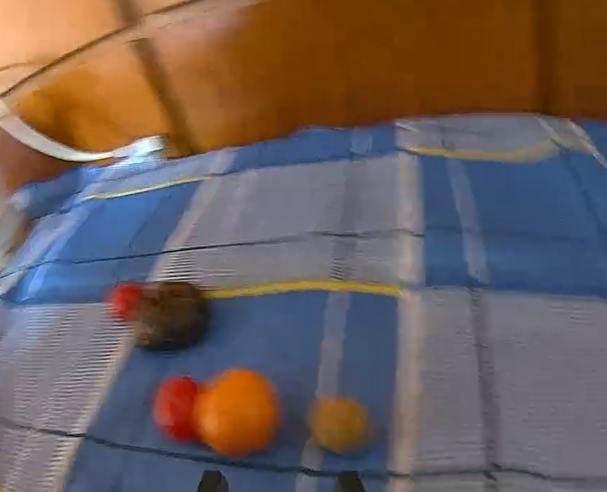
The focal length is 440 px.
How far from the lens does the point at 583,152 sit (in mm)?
302

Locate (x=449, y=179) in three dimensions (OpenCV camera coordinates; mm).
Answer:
(107, -54, 314)

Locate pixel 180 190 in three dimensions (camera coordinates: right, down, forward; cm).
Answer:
(-11.2, -5.5, 39.9)

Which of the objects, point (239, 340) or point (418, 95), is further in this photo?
point (418, 95)

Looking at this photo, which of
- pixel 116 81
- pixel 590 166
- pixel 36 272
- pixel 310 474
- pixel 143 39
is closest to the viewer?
pixel 310 474

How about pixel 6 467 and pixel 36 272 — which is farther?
pixel 36 272

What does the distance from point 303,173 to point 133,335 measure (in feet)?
0.618

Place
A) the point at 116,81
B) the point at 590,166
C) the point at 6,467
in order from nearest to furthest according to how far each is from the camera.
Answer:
the point at 6,467 < the point at 590,166 < the point at 116,81

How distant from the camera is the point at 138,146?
1.496ft

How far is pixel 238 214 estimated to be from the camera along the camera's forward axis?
0.338 metres

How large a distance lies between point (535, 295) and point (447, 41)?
27.4cm

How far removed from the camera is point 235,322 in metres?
0.247

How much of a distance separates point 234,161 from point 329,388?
0.275 metres

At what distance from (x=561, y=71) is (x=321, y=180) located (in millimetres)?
275

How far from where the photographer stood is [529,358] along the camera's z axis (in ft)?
0.610

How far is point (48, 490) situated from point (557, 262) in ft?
1.034

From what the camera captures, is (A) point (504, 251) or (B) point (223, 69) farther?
(B) point (223, 69)

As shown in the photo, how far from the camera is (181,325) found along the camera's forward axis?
0.769 feet

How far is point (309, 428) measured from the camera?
0.183m

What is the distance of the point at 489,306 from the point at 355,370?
0.262 feet

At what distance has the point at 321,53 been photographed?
40.5 cm

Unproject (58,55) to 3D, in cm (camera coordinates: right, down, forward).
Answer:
(-26.7, -24.0, 41.9)

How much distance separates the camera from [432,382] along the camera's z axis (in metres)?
0.188
